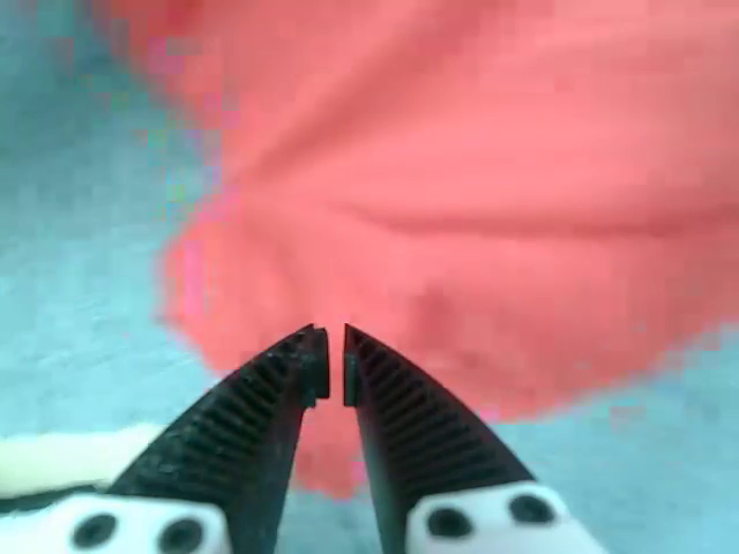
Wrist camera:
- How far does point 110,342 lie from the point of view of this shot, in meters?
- Close to 0.176 m.
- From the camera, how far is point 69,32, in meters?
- Roughly 0.140 m from the viewpoint.
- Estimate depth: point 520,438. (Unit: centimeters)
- Its depth is about 19.8 cm.
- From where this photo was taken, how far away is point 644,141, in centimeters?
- Maybe 15.8 cm.
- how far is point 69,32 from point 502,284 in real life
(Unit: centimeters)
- roughly 14.7 cm
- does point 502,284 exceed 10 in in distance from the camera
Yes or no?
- no
